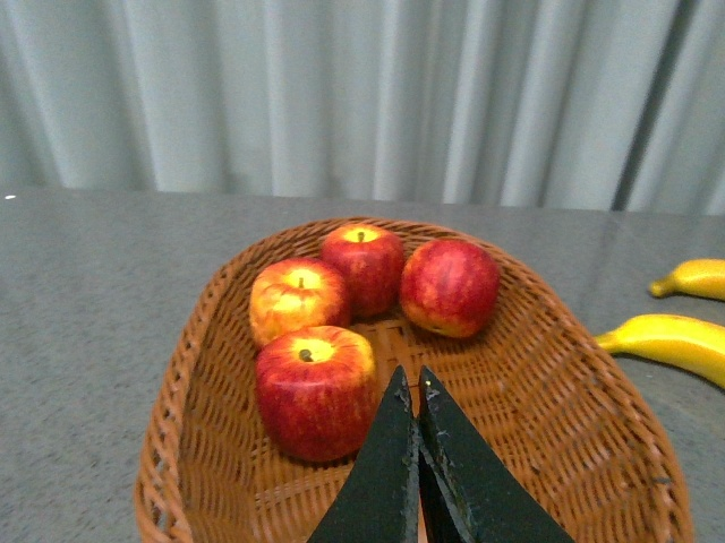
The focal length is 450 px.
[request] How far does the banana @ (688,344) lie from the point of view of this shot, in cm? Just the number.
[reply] 33.4
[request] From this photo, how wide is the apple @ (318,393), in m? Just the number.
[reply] 0.063
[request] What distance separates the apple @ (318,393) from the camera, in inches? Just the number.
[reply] 8.7
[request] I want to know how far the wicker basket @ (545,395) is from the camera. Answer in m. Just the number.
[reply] 0.276
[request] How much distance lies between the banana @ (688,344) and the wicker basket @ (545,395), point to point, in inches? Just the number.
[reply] 5.7
